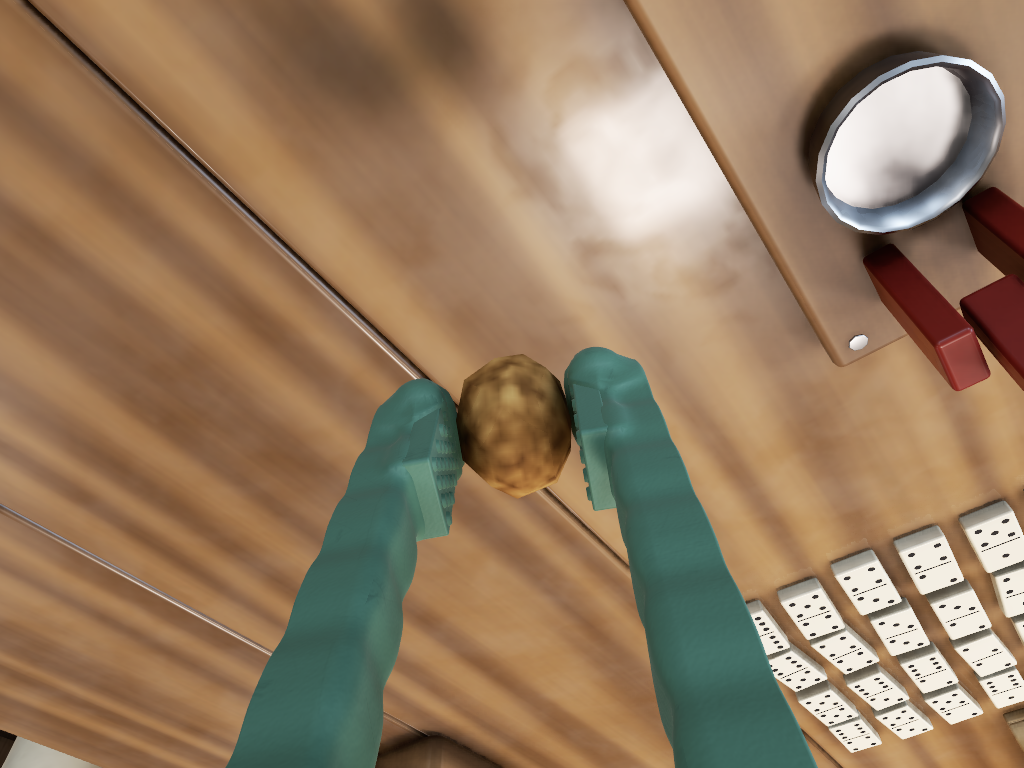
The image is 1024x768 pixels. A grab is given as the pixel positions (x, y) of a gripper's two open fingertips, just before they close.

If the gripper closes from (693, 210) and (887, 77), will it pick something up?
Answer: No

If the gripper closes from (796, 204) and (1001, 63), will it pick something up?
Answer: Yes

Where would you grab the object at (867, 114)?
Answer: [[775, 189], [1022, 89]]

